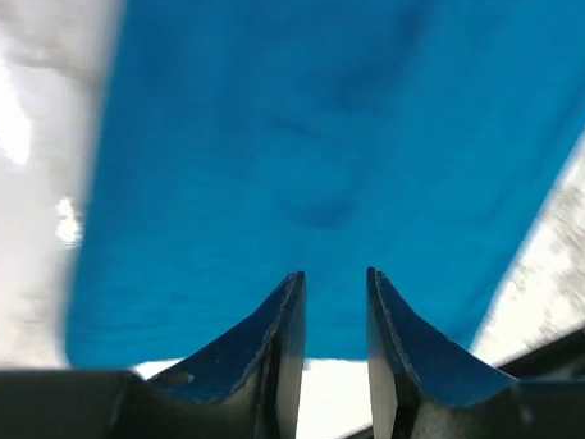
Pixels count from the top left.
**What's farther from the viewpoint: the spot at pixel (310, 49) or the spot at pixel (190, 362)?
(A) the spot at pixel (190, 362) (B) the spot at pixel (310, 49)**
B

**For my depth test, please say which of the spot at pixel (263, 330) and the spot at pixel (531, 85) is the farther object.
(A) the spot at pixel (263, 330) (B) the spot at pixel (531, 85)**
B

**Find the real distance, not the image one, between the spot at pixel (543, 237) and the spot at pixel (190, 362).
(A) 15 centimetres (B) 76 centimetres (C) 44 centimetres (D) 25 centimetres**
D

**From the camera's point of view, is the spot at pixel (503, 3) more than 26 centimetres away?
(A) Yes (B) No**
B

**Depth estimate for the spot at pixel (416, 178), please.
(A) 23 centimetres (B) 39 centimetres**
A

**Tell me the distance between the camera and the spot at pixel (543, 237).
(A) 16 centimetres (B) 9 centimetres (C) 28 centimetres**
C

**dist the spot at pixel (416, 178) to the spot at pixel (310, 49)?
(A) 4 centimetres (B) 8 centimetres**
B

